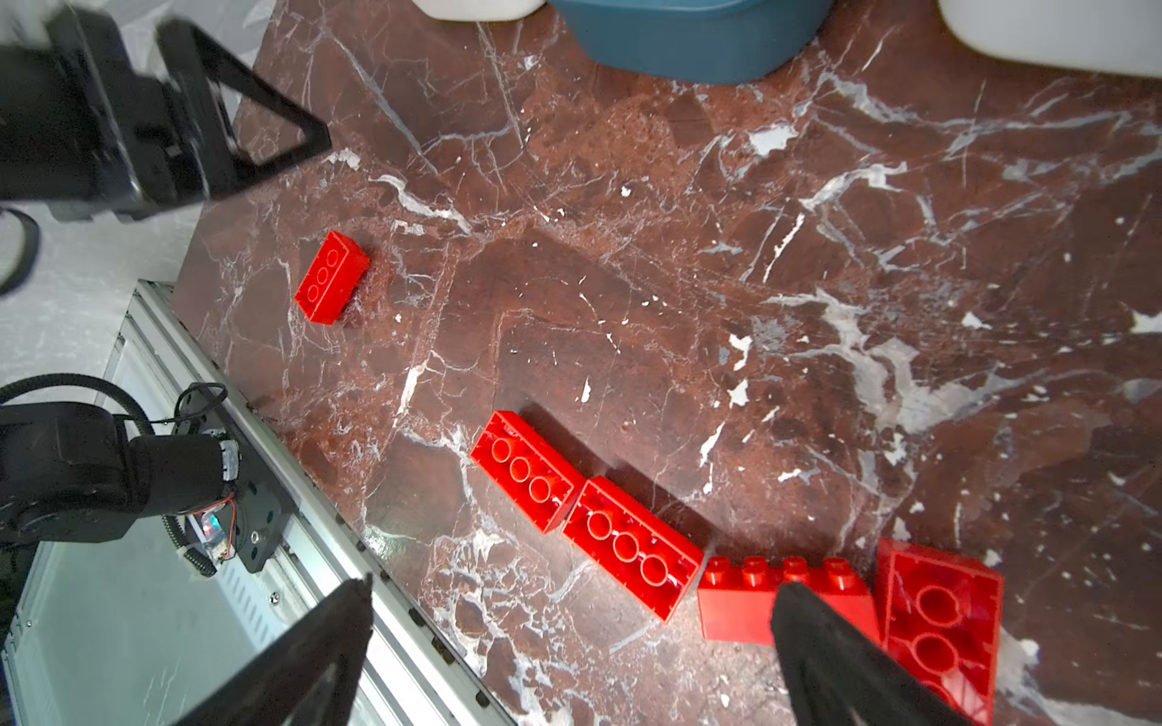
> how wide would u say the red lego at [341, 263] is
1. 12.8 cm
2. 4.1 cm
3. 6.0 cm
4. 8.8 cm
2
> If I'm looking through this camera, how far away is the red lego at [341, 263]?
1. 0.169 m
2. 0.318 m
2
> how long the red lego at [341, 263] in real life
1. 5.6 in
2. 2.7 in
2
